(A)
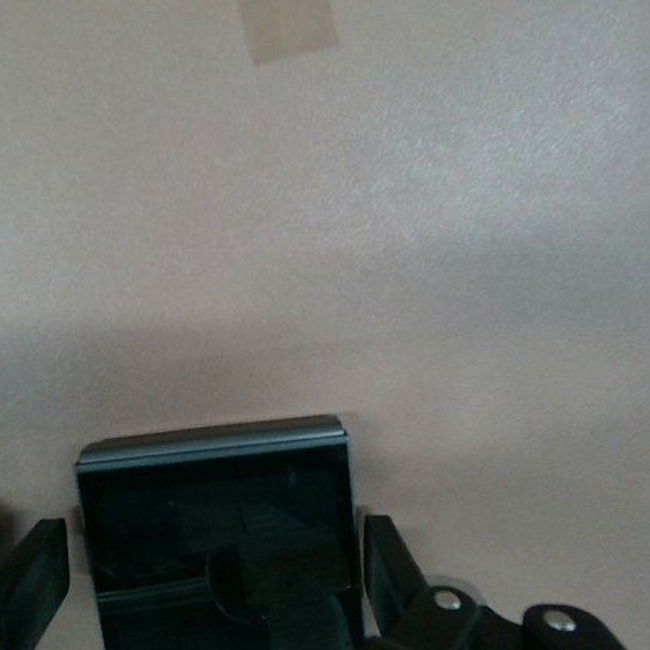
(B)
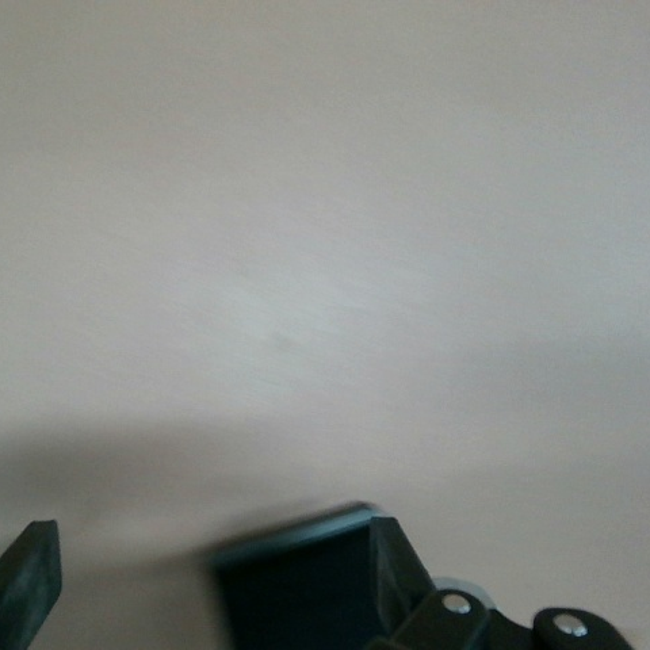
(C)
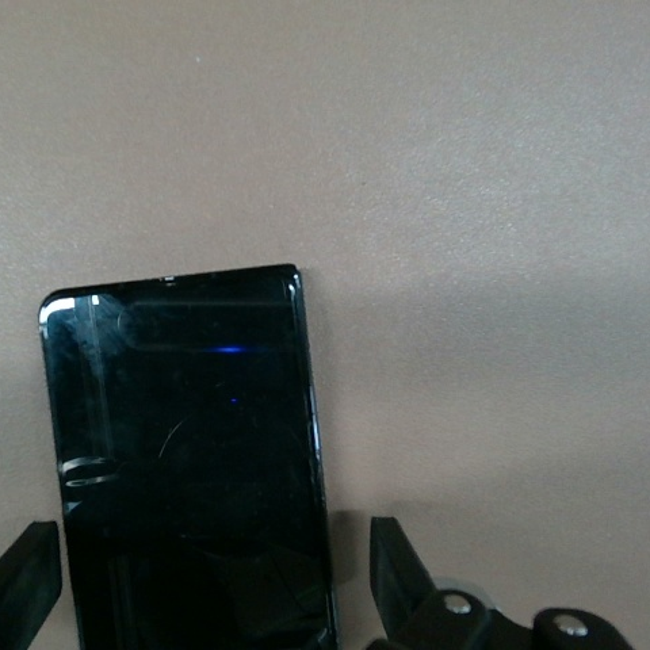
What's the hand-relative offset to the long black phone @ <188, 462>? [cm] Left: 0.6 centimetres, then up: 3.0 centimetres, then back: 2.4 centimetres
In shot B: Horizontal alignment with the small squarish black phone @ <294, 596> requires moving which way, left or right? Right
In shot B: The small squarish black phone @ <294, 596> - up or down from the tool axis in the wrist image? Down
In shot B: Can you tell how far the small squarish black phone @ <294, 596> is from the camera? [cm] 21.1 centimetres
